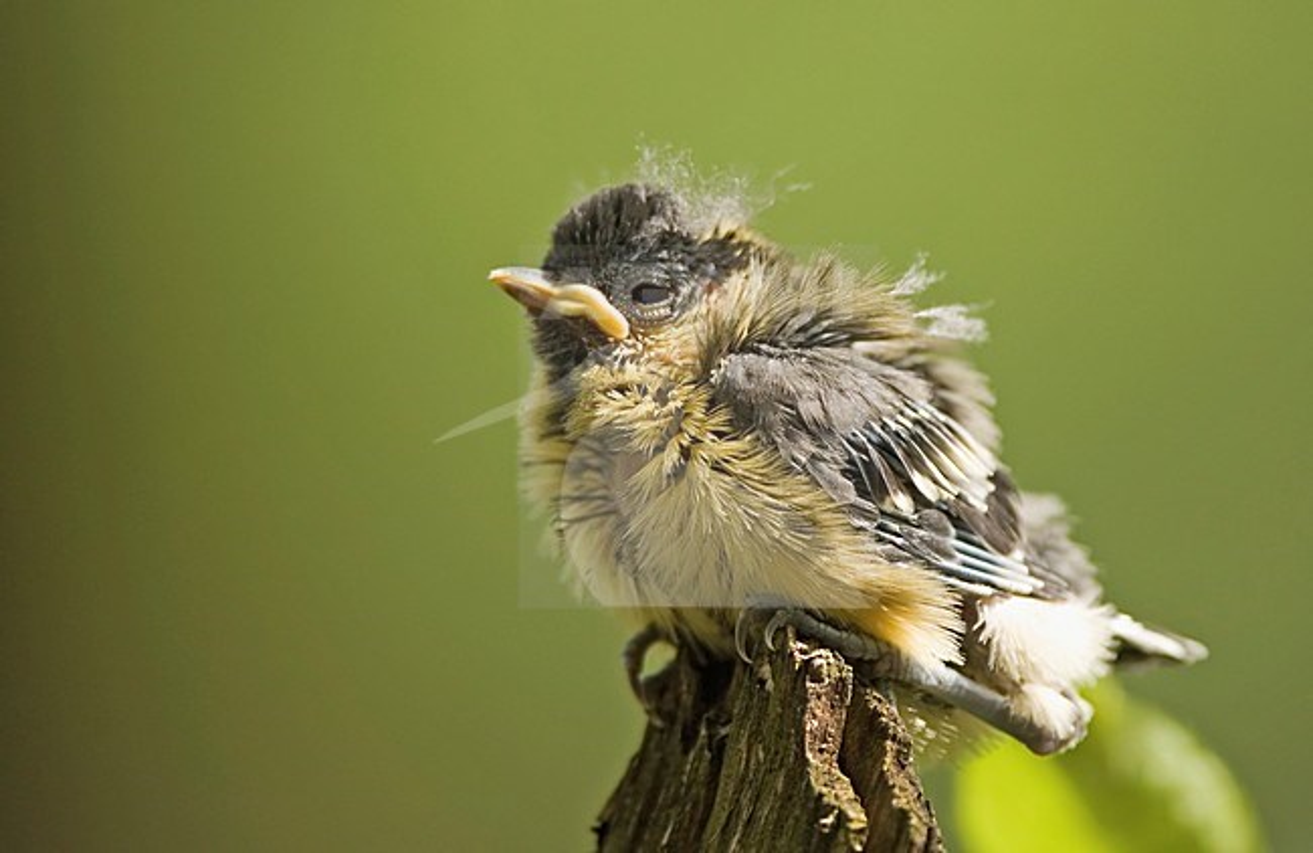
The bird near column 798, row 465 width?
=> 45 millimetres.
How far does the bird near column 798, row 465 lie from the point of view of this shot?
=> 178 millimetres.
